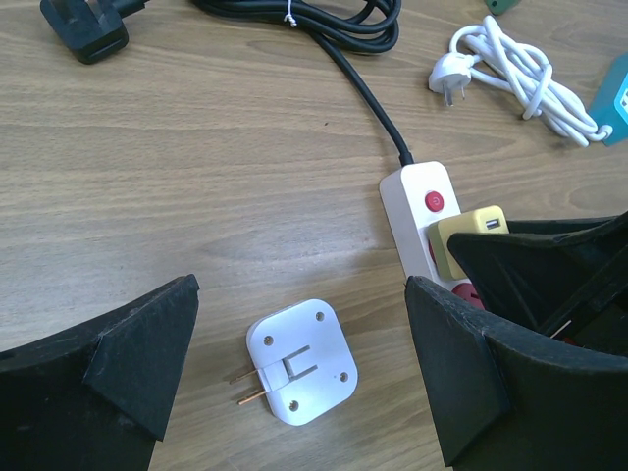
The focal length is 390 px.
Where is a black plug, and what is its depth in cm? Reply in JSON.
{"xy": [88, 25], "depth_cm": 21.4}
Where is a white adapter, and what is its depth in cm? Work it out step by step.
Location: (306, 368)
Edges: (271, 315), (311, 419)
Size in pixels = √((311 − 271)² + (419 − 315)²) = 111 px
Physical size ≈ 6.4 cm
Distance from the camera = focal length × physical size ÷ size in pixels = 390 × 6.4 ÷ 111 = 22.5 cm
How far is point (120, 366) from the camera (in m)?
0.092
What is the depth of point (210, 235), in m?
0.237
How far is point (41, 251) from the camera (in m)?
0.199
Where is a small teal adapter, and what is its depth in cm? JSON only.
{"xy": [609, 107], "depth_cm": 42.3}
